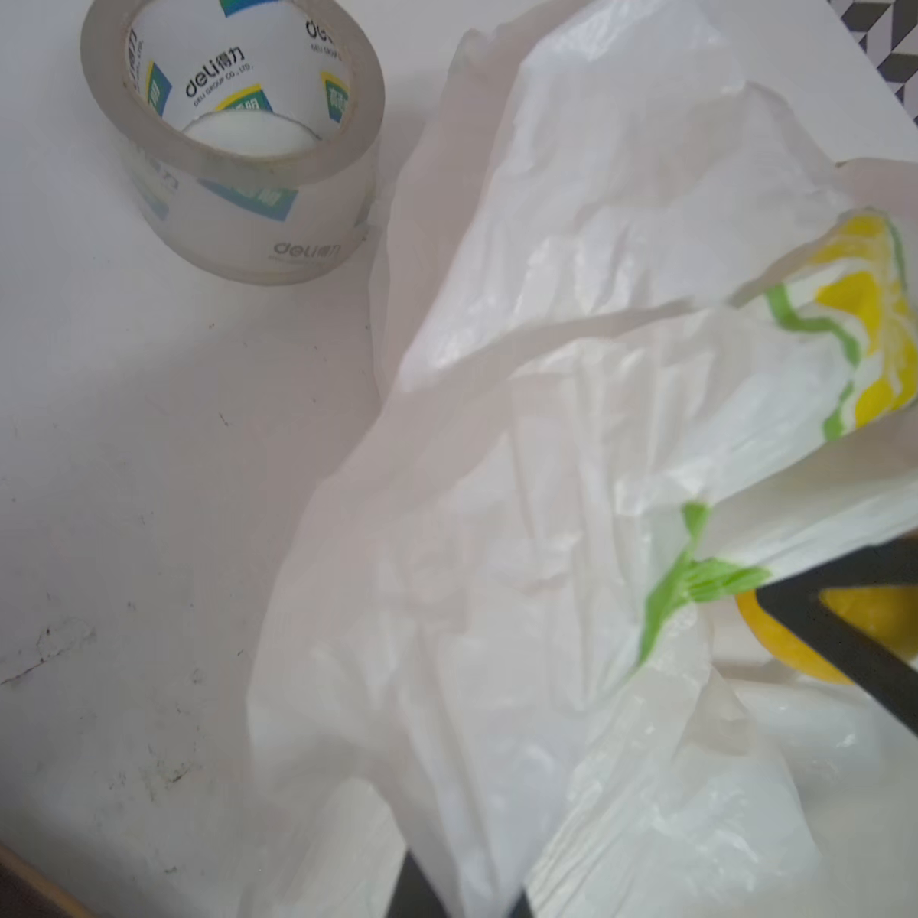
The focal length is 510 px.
The tape roll lands on which side, left or right, if the image is flipped top-to-bottom?
(A) right
(B) left
Answer: (B)
With the gripper at the image centre, which of its sides is more likely to bump the tape roll, left or right?
(A) right
(B) left
Answer: (B)
